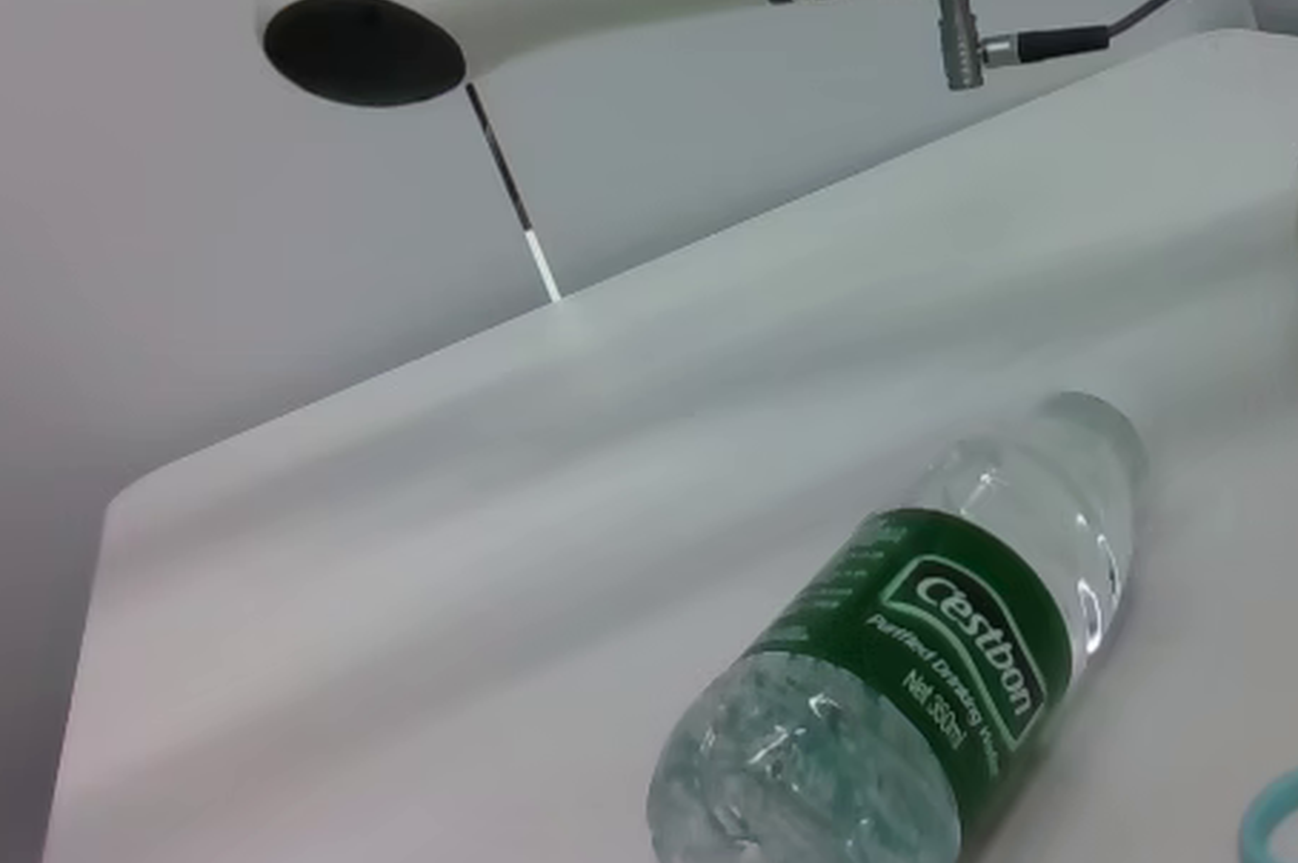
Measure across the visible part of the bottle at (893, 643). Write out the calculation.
Physical size ≈ 5.5 cm
Edges: (821, 574), (1015, 759)
Size in pixels = √((1015 - 821)² + (759 - 574)²) = 268 px
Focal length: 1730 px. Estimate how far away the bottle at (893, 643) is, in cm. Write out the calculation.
Distance = focal length · physical size / size in pixels = 1730 · 5.5 / 268 = 35.5 cm
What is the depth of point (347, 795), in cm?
46.7
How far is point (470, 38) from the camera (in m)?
0.450
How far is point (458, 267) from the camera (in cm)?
85.2
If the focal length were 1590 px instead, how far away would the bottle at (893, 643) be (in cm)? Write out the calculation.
Distance = focal length · physical size / size in pixels = 1590 · 5.5 / 268 = 32.6 cm
